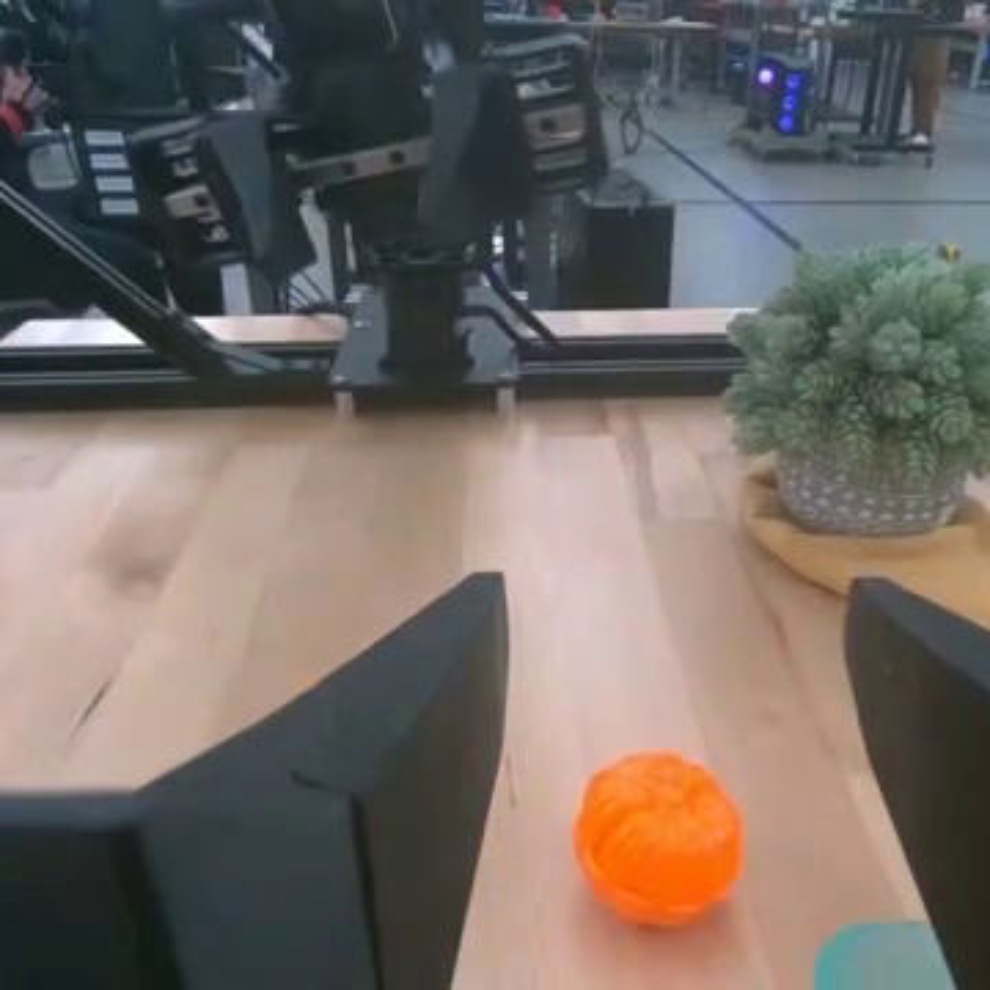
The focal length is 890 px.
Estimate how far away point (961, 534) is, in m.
0.43
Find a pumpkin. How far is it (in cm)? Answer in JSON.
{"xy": [658, 820], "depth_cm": 26.7}
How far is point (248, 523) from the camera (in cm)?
47.6
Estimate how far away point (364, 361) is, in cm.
60.6
